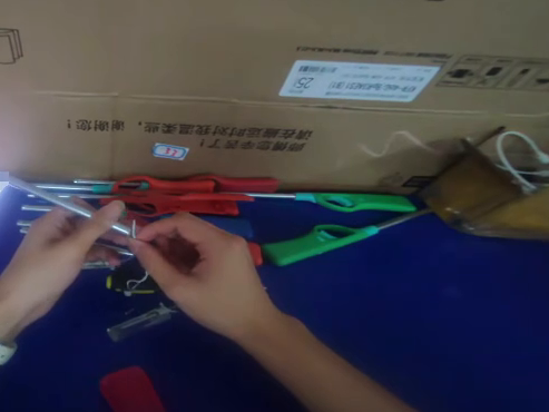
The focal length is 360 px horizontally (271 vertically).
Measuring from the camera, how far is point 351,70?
396 millimetres

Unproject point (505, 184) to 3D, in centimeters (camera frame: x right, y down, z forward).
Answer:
(23.9, -3.5, 52.9)

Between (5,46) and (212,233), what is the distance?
0.287 m

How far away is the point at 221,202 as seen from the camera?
0.455 metres

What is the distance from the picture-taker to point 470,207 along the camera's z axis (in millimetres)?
571

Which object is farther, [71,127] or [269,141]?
[269,141]

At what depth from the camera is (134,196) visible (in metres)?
0.407

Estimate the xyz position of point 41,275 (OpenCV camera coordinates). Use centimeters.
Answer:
(-14.9, 6.5, 20.9)

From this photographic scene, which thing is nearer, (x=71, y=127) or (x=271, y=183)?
(x=71, y=127)

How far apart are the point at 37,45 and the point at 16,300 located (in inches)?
11.28

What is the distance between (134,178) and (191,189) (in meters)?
0.076

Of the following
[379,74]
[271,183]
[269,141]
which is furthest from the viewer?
[271,183]

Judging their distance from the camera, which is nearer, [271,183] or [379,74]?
[379,74]

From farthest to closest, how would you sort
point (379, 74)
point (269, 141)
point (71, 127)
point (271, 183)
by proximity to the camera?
point (271, 183)
point (269, 141)
point (379, 74)
point (71, 127)

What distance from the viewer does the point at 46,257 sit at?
8.50 inches

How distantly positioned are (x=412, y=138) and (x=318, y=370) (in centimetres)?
37.6

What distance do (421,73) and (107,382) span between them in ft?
1.534

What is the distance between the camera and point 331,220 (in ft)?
1.652

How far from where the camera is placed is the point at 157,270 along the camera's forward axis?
25.3 centimetres

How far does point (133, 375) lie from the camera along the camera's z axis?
270mm

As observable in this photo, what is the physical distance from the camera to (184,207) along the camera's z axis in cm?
42.5

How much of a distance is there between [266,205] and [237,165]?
76mm

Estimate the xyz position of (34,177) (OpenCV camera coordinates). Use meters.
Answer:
(-0.304, -0.047, 0.402)
